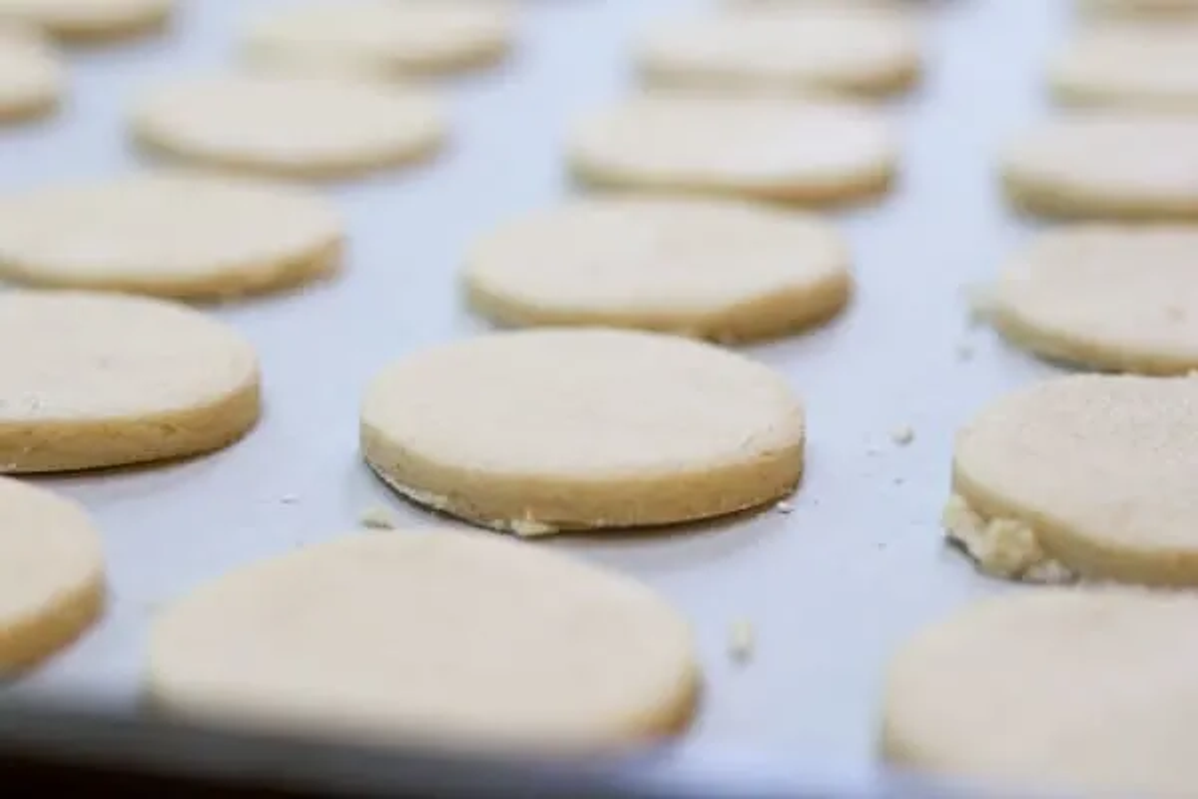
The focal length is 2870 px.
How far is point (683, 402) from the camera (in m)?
0.405
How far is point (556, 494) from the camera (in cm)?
38.0
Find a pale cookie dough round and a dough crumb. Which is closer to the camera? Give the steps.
Pale cookie dough round: at (428, 646), depth ~ 33.4 cm
Dough crumb: at (1003, 546), depth ~ 37.3 cm
Compare the depths: 33.4 < 37.3
Answer: pale cookie dough round
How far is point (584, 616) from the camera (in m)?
0.344
